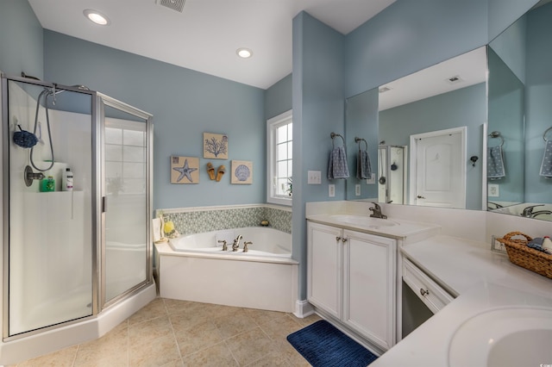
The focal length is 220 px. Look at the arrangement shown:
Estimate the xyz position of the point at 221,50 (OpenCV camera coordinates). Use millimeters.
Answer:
(-608, -1479, 2490)

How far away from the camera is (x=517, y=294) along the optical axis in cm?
72

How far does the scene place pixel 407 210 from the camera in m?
1.82

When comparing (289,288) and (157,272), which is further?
(157,272)

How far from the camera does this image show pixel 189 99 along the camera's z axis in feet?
9.55

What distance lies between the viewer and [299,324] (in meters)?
1.88

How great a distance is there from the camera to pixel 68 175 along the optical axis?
1825 mm

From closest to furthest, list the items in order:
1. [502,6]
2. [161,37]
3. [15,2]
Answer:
[502,6] → [15,2] → [161,37]

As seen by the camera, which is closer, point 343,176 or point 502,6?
point 502,6

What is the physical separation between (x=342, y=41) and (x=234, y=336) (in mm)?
2873

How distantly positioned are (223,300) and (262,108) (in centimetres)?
265

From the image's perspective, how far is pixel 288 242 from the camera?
2834 millimetres

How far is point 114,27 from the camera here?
2.15m

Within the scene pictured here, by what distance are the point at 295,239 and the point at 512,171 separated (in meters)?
1.52

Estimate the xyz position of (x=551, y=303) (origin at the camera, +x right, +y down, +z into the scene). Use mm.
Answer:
(812, 354, 661)

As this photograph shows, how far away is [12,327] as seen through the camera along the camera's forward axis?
1.52m

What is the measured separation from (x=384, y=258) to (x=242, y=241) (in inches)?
80.5

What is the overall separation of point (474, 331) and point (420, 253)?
74 centimetres

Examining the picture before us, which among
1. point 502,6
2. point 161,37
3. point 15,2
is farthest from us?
point 161,37

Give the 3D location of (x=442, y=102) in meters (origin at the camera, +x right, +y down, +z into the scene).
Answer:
(1.19, -0.58, 1.61)

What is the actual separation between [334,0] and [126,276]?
3.08m

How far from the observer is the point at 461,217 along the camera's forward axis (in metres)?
1.51
